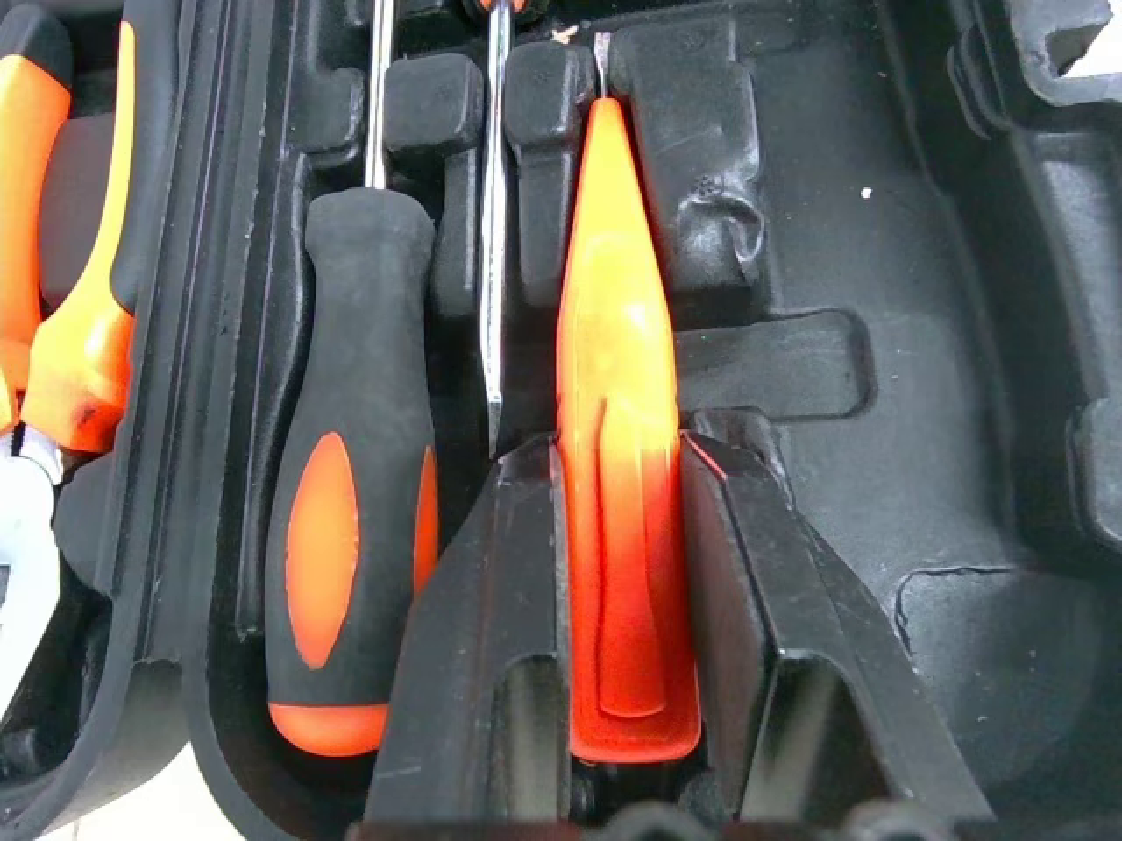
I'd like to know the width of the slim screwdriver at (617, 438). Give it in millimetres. ~16 mm
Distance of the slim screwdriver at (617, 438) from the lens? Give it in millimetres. ~91 mm
